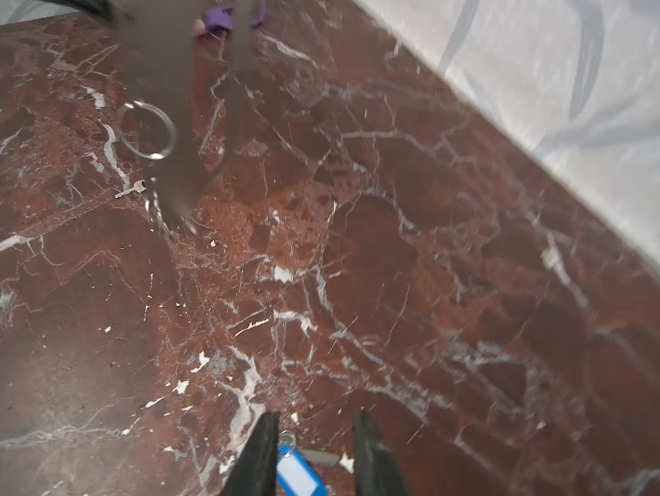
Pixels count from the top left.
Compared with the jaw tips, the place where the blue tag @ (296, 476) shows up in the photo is lower.
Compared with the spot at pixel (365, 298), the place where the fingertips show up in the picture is lower.
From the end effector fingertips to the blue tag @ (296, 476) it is 18.2 centimetres.
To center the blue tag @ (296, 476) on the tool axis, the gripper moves 0.9 centimetres left and 16.3 centimetres down.
